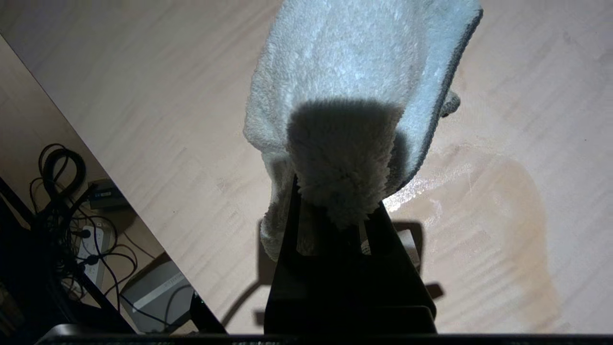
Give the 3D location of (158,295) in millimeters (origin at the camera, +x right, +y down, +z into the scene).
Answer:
(-415, 342, 862)

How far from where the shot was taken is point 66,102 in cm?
26.7

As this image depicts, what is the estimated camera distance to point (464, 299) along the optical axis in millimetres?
210

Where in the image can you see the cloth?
(354,91)

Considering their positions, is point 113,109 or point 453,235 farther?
point 113,109

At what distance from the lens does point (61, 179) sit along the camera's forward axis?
1180 mm

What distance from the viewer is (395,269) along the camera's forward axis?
7.7 centimetres

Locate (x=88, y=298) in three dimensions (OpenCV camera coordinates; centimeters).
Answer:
(-22.6, 12.9, 31.8)

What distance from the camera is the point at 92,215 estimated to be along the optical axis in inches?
45.62

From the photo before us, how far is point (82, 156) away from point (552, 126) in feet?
4.525

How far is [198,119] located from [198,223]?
0.082 m

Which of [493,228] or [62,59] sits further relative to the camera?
[62,59]

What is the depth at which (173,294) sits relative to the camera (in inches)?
33.41

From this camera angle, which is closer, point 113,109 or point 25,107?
point 113,109

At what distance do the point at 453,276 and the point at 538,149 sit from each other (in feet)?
0.338

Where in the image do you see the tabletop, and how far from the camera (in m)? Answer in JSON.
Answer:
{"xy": [503, 143], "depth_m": 0.209}

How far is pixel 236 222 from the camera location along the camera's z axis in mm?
237

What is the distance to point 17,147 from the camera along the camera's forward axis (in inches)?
48.17

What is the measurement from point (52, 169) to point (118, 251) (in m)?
0.418
